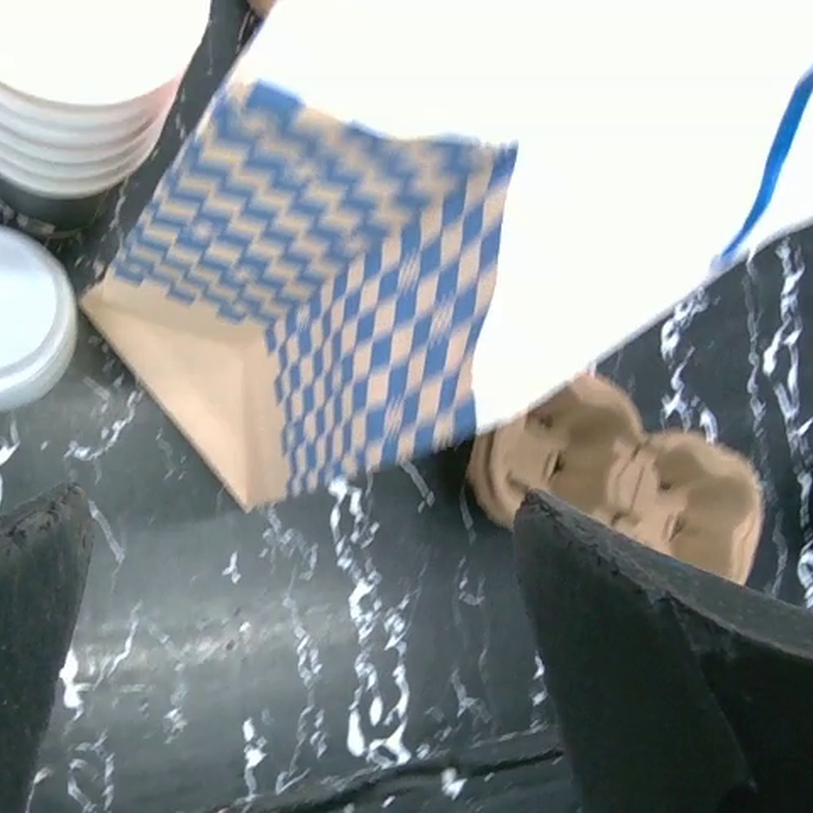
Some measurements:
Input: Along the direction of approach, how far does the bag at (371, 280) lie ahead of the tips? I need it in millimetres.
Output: 108
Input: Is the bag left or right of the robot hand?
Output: right
